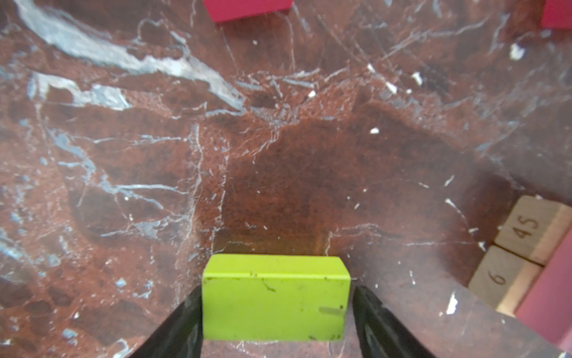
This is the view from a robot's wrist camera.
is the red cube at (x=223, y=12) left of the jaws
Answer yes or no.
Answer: yes
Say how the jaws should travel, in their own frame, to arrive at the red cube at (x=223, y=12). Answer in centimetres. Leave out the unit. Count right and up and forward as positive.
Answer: -1.8, 10.5, 2.7
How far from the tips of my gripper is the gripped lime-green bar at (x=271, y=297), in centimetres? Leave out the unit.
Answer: 1.4
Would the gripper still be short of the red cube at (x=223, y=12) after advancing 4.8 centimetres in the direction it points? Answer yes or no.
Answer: no
